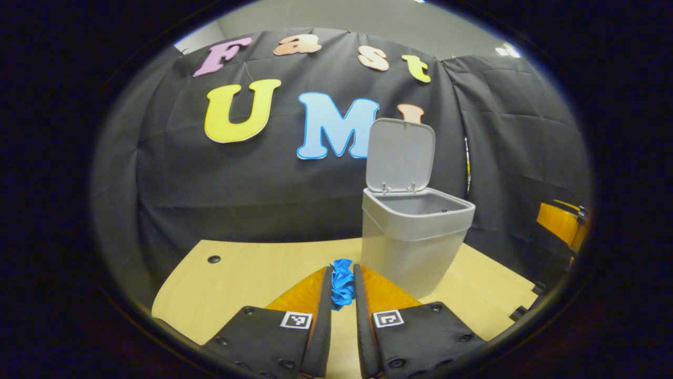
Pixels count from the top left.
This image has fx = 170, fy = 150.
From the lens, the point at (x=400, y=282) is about 29 centimeters away.
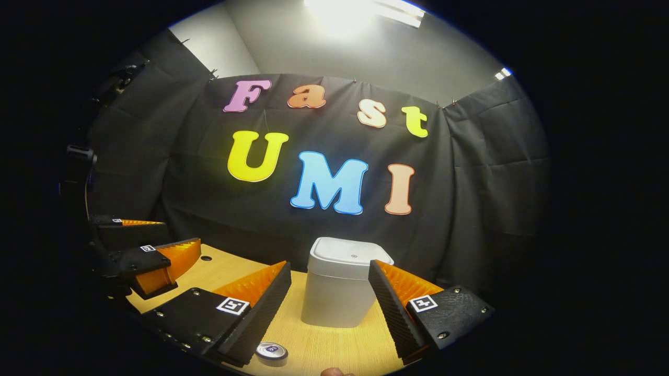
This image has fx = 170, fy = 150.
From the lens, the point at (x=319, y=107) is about 83 centimeters away.
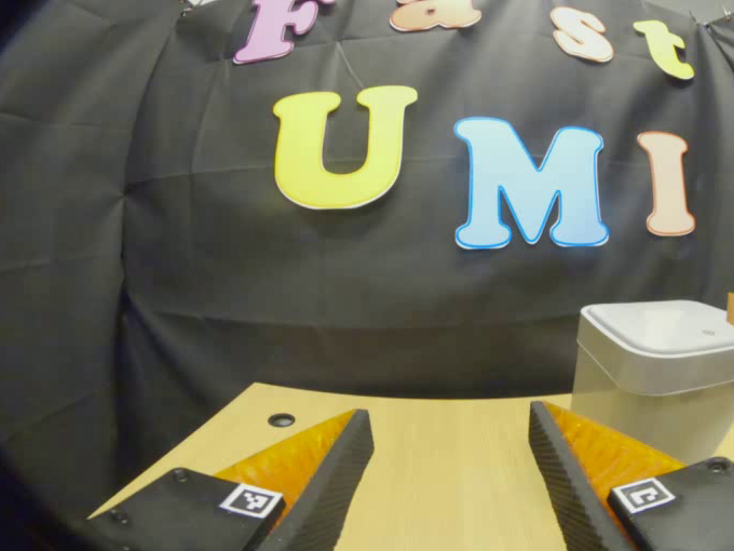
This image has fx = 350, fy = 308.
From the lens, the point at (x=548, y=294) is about 71 centimeters away.
